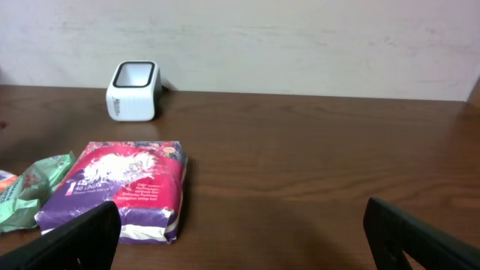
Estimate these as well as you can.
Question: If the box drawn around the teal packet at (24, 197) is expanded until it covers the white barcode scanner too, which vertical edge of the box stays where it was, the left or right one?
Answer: left

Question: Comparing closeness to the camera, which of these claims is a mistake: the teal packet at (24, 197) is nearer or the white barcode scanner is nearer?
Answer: the white barcode scanner is nearer

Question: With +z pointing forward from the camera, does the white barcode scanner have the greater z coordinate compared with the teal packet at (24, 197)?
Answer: yes

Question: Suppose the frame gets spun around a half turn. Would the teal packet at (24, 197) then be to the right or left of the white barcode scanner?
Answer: right

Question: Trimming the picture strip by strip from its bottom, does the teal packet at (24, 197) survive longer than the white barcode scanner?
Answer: no

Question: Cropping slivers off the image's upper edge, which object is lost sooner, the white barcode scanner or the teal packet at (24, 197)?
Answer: the white barcode scanner

